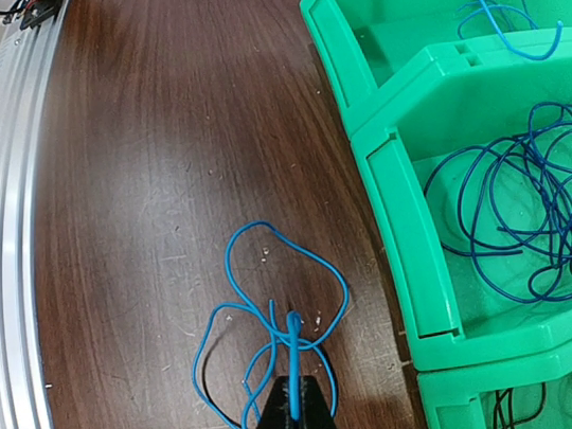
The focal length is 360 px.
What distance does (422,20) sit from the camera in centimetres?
23.7

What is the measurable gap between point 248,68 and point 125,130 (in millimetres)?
105

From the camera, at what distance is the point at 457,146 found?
192mm

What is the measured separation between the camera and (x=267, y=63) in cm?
24.8

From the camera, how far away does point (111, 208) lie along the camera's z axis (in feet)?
0.762

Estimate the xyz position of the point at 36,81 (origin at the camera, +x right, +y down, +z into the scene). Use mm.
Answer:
(-270, -141, 304)

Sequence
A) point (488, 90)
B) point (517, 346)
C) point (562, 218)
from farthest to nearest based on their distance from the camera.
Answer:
point (562, 218), point (488, 90), point (517, 346)

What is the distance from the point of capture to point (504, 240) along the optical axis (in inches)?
6.97

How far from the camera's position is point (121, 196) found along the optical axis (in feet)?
0.768

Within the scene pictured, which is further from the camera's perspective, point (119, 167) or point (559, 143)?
point (119, 167)

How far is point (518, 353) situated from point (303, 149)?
0.539ft

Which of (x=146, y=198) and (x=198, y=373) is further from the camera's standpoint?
(x=146, y=198)

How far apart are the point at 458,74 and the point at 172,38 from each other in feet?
0.809

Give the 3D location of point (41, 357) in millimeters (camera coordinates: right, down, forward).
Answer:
(-177, 106, 206)

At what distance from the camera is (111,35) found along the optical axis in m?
0.300

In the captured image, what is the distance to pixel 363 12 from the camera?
0.229 metres

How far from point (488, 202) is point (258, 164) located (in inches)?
5.56

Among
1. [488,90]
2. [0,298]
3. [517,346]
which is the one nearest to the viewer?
[517,346]

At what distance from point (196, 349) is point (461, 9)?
311 millimetres

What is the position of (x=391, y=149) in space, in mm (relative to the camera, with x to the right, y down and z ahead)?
(49, -30, 160)

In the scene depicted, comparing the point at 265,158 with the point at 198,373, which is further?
the point at 265,158

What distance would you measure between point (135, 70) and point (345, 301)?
0.820 feet

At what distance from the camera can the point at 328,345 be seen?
18.1 cm
